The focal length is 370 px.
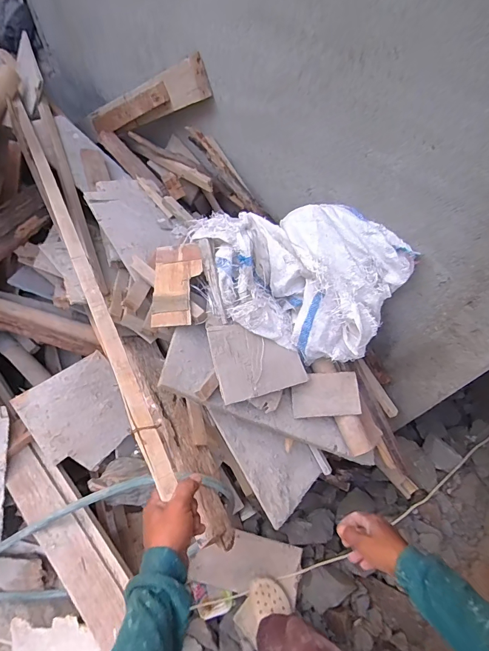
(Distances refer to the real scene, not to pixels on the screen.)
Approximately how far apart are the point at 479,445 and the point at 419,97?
1.231 m

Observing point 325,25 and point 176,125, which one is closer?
point 325,25

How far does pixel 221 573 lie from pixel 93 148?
4.539 feet

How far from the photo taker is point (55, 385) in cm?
92.8

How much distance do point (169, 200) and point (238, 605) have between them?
3.976 ft

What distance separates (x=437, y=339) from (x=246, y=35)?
0.787m

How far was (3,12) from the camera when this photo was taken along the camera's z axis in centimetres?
150.5

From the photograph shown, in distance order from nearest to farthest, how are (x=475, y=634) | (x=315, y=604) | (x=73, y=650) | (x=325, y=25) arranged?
(x=475, y=634)
(x=325, y=25)
(x=73, y=650)
(x=315, y=604)

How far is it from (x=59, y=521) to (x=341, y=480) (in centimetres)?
86.3

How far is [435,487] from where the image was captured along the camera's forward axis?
1231 mm

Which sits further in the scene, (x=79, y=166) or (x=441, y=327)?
(x=79, y=166)

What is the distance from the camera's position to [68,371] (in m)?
0.944

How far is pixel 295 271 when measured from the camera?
2.721 feet

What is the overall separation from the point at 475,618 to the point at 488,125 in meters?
0.662

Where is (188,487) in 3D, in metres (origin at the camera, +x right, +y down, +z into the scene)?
(-0.077, 0.221, 0.500)

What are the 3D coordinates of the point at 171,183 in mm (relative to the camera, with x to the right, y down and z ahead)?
(-207, -402, 1037)

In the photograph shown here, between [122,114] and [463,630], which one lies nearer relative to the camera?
[463,630]

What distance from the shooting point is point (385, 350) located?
3.292 ft

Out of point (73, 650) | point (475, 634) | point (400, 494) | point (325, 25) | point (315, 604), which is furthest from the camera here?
point (400, 494)

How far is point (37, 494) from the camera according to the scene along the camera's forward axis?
895mm

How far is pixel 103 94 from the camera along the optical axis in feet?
4.530

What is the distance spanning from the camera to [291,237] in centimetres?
78.9

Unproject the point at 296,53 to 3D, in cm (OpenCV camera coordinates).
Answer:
(10.1, -52.5, 70.8)
